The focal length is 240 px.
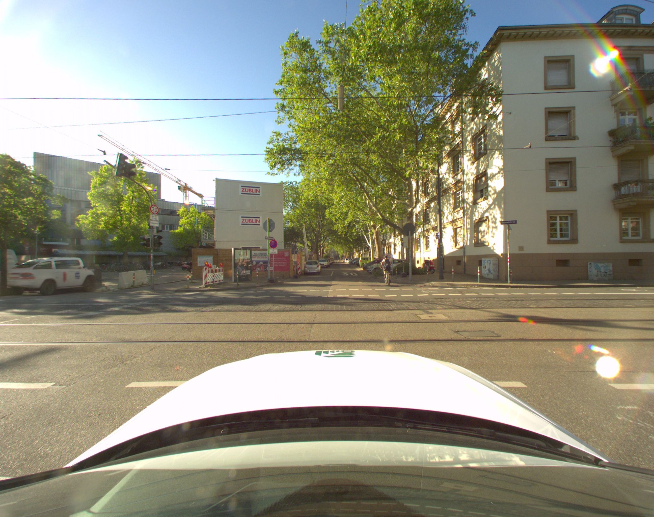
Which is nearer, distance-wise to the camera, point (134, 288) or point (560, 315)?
point (560, 315)

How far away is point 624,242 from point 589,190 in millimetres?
3728

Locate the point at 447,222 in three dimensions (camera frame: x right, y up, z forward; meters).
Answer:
(10.88, 3.22, 22.94)

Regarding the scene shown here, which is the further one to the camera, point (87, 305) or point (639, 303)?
point (87, 305)

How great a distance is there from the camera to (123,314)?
24.3 feet

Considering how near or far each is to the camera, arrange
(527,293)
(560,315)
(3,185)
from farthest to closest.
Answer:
(3,185), (527,293), (560,315)

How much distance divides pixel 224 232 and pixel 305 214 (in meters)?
35.7

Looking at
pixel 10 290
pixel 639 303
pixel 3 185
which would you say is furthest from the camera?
pixel 3 185

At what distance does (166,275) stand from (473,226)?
2903 centimetres

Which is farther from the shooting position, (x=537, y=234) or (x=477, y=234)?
(x=477, y=234)

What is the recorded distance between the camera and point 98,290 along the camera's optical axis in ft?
45.8

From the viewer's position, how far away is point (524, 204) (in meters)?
15.1

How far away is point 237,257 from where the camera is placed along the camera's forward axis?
1712 centimetres

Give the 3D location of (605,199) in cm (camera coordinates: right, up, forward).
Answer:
(1681, 346, 1501)

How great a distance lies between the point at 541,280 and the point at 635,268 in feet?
19.8

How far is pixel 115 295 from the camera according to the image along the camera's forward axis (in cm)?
1286

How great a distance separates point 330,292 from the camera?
11.8 metres

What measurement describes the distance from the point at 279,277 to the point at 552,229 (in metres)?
21.8

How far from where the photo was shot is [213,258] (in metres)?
20.6

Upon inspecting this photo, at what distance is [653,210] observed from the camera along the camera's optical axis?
14909 mm

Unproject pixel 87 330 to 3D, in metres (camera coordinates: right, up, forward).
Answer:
(-5.74, -1.70, 5.75)

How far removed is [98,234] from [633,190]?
181 ft

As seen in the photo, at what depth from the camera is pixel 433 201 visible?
26.6 m
